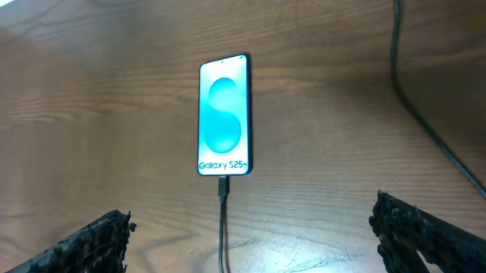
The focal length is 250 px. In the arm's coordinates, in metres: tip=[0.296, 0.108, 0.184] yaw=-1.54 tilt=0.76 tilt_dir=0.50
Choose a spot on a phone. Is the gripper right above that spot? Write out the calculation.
Phone: at (225, 79)
Going straight down, the gripper lands at: (312, 205)
Gap right in the picture ≈ -0.101 m
Gap up in the picture ≈ 0.160 m
Picture right, in the arm's axes = (cos(yaw), sin(yaw)) = (cos(-1.54), sin(-1.54)) = (0.031, -1.000)
Picture up, in the arm's axes = (-sin(yaw), cos(yaw)) = (1.000, 0.031)
Move = gap right * picture right + gap up * picture up = -0.101 * (0.031, -1.000) + 0.160 * (1.000, 0.031) = (0.157, 0.106) m
New position = tip + move = (0.296, 0.108) + (0.157, 0.106) = (0.453, 0.214) m
Length of the move = sqrt(0.157^2 + 0.106^2) = 0.189 m
Lined up (within 0.02 m)? 0.189 >= 0.02, so no
